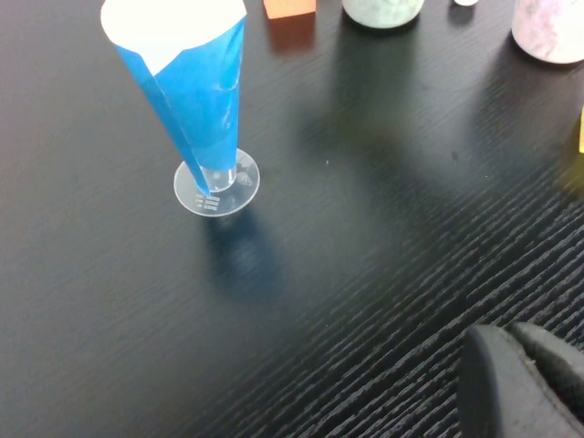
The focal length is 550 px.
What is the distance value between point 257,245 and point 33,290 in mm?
122

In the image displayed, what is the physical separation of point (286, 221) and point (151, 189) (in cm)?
8.5

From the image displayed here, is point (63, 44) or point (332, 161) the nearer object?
point (332, 161)

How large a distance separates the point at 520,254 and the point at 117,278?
21.7cm

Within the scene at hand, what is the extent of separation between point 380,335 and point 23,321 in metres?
0.184

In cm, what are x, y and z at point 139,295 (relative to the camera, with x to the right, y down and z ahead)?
(-8.2, 3.8, 29.6)

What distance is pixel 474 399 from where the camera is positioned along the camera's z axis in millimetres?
84

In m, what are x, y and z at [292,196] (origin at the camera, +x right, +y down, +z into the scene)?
(-0.001, -0.016, 0.326)

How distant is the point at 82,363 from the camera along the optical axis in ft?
0.908

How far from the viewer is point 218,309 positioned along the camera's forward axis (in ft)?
0.949

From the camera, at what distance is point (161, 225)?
31.9 centimetres

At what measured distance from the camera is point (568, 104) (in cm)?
35.4

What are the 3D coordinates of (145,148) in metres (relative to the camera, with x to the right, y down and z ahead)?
(-0.093, -0.048, 0.351)

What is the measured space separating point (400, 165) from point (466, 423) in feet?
0.887

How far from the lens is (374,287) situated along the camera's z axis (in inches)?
11.50

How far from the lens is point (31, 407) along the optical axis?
0.267 m

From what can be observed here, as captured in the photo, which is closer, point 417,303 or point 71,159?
point 417,303

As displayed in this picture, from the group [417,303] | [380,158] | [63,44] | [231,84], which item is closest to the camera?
[231,84]

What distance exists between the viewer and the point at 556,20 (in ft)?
1.124

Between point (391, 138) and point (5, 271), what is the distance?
0.774 ft

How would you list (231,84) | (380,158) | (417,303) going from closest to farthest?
(231,84) → (417,303) → (380,158)

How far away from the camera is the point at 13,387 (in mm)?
272

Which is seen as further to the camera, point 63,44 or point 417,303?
point 63,44
